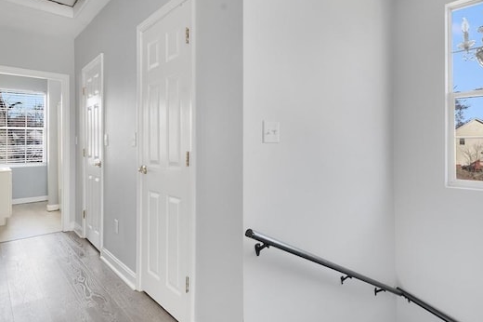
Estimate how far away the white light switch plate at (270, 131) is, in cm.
169.6
